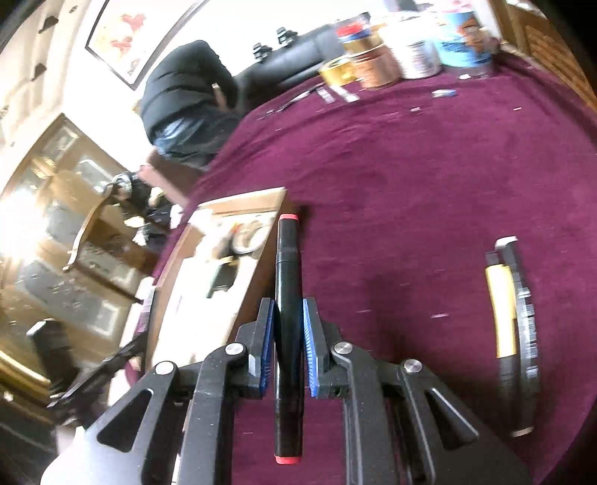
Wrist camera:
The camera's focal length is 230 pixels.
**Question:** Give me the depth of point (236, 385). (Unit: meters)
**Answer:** 0.064 m.

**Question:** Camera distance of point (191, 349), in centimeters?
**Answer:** 26.4 cm.

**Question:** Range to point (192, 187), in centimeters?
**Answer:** 139.0 cm.

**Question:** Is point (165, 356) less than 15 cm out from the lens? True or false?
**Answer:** False.

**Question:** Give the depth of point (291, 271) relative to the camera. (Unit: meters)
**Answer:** 0.124 m.

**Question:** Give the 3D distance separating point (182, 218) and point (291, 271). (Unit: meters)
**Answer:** 0.468 m.

